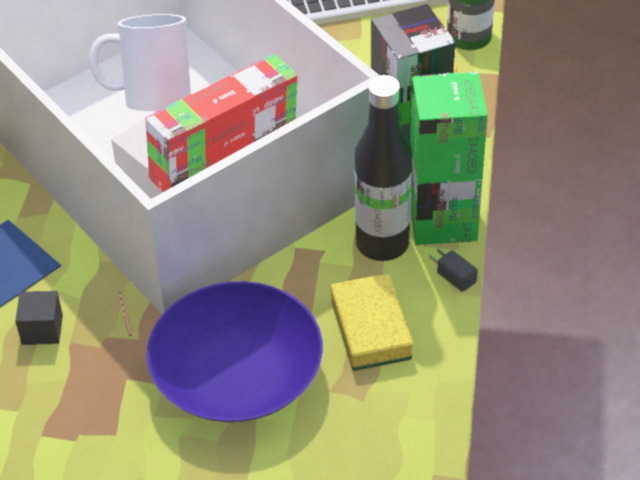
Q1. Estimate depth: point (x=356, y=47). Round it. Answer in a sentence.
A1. From the lens, point (x=356, y=47) is about 6 ft away.

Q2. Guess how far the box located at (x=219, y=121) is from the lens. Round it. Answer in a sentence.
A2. The camera's distance to the box located at (x=219, y=121) comes out to 5 ft.

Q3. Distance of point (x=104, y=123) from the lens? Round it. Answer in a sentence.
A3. The camera's distance to point (x=104, y=123) comes out to 6 ft.

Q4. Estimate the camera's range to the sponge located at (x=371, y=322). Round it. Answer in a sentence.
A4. The distance between the lens and the sponge located at (x=371, y=322) is 5 ft.

